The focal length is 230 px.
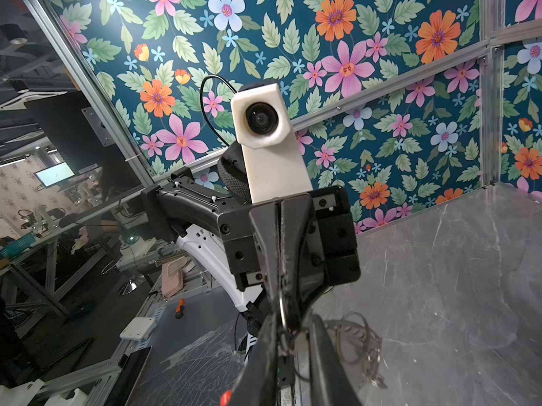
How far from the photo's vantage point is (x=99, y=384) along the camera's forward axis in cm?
68.7

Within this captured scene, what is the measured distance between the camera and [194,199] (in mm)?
385

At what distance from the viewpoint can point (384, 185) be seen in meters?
0.75

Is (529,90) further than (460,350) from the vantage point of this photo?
Yes

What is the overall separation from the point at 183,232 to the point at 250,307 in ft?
0.62

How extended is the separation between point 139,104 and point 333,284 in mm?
702

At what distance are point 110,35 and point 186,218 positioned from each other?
528mm

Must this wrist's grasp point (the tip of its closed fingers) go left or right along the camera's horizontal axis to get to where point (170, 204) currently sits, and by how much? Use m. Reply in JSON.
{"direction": "left", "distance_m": 0.173}

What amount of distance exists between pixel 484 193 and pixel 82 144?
49.09 inches

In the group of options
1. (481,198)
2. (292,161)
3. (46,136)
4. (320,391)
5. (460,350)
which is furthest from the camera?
(46,136)

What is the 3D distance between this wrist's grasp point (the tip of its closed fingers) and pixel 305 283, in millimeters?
47

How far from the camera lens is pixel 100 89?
63.7cm

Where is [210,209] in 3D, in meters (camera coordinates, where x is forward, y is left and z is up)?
(0.359, 0.090, -0.009)

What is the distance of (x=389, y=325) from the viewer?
47.1 cm

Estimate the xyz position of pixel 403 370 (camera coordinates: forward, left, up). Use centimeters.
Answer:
(39.8, -23.8, -28.3)

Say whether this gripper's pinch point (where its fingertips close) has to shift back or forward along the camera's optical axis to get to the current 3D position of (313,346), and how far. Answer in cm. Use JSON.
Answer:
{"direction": "back", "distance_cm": 2.1}

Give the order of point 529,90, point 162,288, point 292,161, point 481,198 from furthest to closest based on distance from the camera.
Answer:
point 162,288, point 481,198, point 529,90, point 292,161

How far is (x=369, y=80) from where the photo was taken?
2.024 feet

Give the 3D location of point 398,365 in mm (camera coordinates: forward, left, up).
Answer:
(408, -236, -280)

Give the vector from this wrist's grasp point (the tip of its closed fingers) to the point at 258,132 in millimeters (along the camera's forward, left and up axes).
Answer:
(71, 17, 96)

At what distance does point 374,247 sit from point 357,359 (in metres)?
0.31

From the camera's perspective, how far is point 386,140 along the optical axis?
68.5cm

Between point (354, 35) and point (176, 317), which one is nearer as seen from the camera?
point (354, 35)

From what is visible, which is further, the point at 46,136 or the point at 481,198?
the point at 46,136

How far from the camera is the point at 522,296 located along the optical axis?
1.308 ft

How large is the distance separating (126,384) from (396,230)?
83.9 cm

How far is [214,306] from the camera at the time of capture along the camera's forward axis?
74.3 cm
